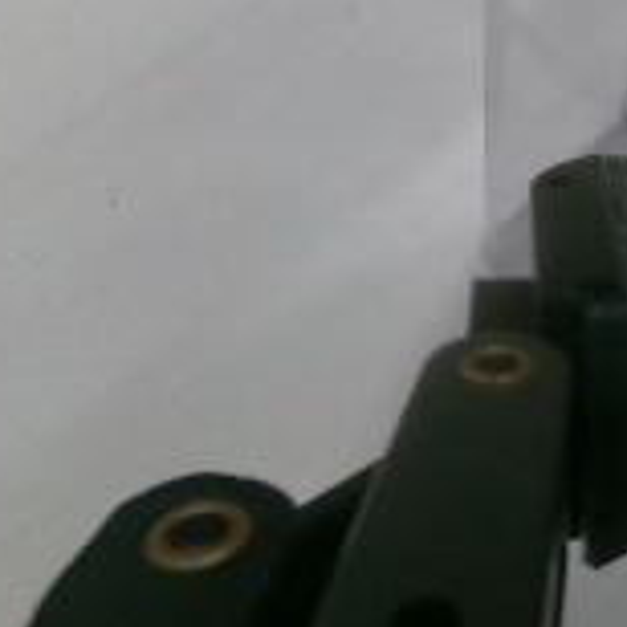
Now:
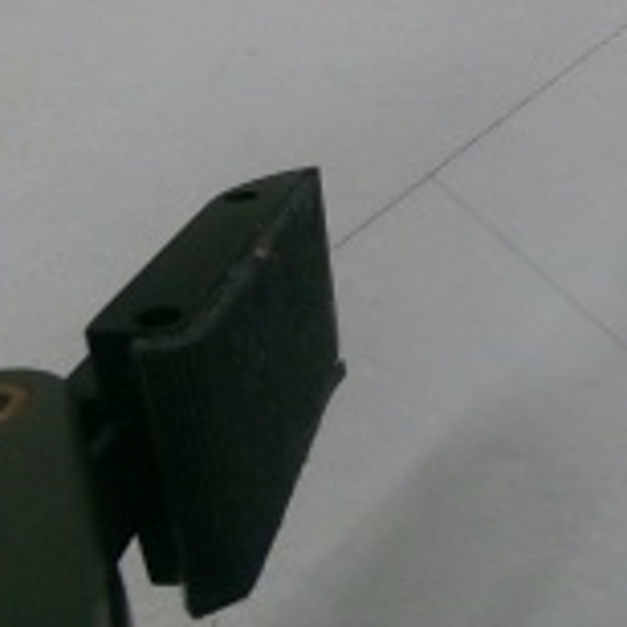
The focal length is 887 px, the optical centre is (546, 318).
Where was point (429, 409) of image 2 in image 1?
out of view
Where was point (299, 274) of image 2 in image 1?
on the gripper
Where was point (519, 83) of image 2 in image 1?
out of view
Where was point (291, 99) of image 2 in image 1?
out of view
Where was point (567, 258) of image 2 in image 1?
out of view
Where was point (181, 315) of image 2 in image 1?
on the gripper
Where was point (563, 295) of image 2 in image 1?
out of view
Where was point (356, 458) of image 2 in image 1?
out of view
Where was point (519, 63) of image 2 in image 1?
out of view
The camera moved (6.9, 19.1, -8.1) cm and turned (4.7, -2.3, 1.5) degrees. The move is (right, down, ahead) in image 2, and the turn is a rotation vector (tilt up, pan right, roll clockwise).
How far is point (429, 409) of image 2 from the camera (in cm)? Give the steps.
In image 1: out of view, so can't triangulate
Estimated depth ~ 14.4 cm
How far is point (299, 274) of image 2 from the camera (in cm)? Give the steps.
In image 1: it moves with the camera, so can't triangulate
Estimated depth ~ 10.1 cm
